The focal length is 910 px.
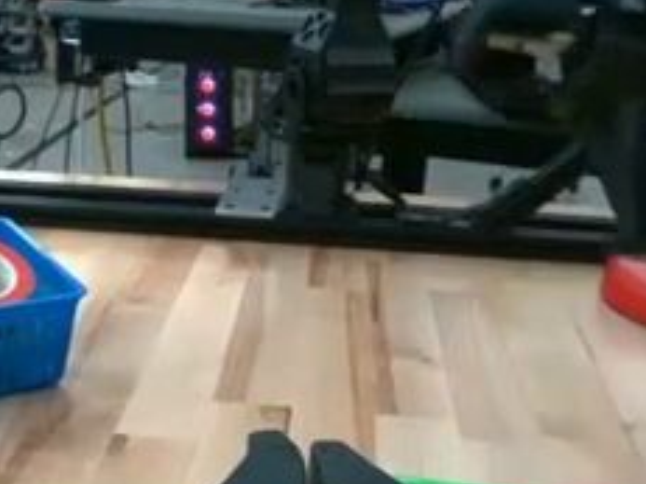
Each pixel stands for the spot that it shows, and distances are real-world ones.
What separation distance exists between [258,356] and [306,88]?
0.285m

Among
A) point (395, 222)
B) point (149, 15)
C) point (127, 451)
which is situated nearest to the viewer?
point (127, 451)

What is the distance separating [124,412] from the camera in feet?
1.399

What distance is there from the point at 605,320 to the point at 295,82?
29.4cm

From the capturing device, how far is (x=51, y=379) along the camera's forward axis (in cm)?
44.9

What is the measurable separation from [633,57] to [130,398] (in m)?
0.272

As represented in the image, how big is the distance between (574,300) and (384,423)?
0.759 ft

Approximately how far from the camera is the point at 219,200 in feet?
2.446

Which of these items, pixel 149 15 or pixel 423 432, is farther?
pixel 149 15

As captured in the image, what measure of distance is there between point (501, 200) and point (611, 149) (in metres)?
0.316

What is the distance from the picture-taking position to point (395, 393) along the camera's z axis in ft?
1.546

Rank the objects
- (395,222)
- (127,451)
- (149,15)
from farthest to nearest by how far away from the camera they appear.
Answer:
(149,15) → (395,222) → (127,451)

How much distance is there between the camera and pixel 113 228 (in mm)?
692

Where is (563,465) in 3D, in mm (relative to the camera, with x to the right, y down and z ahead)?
(109, 103, 421)

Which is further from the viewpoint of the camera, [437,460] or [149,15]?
[149,15]

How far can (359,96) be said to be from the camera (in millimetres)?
705

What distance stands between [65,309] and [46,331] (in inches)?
0.58

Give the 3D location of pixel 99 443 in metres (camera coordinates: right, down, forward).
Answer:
(-0.102, 0.092, 0.400)

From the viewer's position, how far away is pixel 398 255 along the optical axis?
2.196 feet

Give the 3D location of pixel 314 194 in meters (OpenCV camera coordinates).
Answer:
(-0.009, -0.036, 0.725)

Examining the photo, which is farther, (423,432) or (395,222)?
(395,222)

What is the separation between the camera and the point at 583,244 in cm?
70.5

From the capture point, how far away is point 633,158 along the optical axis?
399 mm
